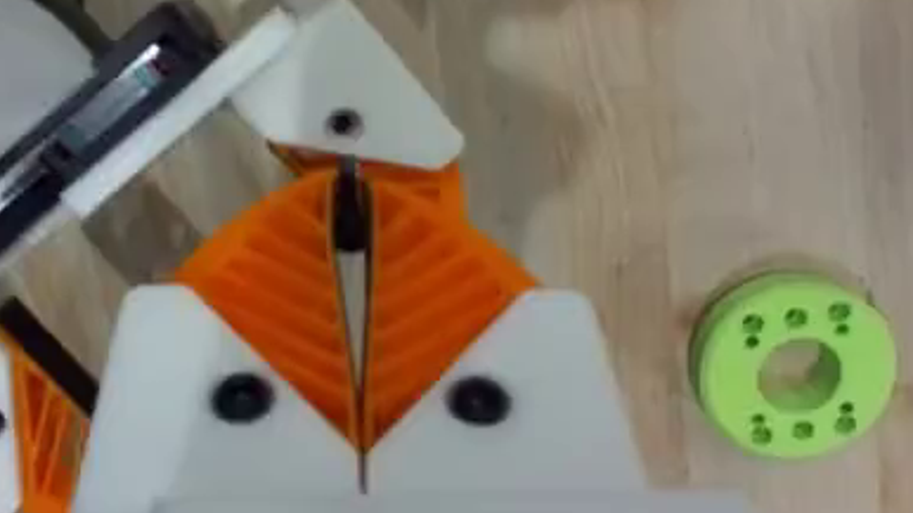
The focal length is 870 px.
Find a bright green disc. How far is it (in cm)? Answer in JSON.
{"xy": [791, 414], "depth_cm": 40.2}
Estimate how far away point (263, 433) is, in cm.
13.2
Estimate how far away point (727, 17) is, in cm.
38.2
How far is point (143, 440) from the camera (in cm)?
13.2
